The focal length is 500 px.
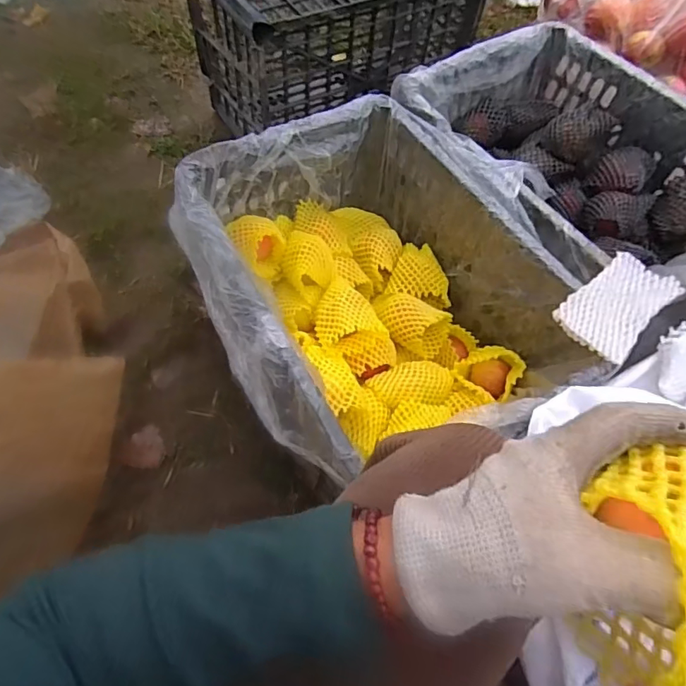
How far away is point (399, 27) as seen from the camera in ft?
2.899

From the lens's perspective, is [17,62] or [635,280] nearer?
[635,280]

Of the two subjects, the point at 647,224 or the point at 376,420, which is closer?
the point at 376,420

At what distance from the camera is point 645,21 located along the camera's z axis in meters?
1.004

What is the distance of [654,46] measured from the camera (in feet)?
3.308

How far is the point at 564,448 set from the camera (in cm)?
22.3

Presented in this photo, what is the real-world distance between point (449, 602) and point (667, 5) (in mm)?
1282

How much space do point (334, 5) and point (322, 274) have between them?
18.76 inches

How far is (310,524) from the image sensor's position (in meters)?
0.246

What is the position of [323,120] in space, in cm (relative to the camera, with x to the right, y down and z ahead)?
(-2.8, -31.8, 68.4)

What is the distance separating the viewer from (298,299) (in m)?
0.705

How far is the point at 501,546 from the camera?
20.6 cm

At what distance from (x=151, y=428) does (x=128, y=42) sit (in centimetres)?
101.6

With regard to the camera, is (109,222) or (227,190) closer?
(227,190)

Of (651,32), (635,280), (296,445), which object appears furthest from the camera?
(651,32)

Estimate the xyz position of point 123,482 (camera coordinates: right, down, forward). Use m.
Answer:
(-0.325, 0.203, 0.730)

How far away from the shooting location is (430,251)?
31.06 inches

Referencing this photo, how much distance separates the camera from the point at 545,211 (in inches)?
25.46

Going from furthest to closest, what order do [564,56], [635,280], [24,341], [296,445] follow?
[564,56]
[24,341]
[635,280]
[296,445]

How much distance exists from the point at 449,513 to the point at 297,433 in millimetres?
310

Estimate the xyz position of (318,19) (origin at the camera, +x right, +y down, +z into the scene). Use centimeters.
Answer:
(-4.0, -53.5, 77.5)

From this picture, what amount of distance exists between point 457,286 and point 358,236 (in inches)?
6.80

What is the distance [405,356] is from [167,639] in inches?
22.06
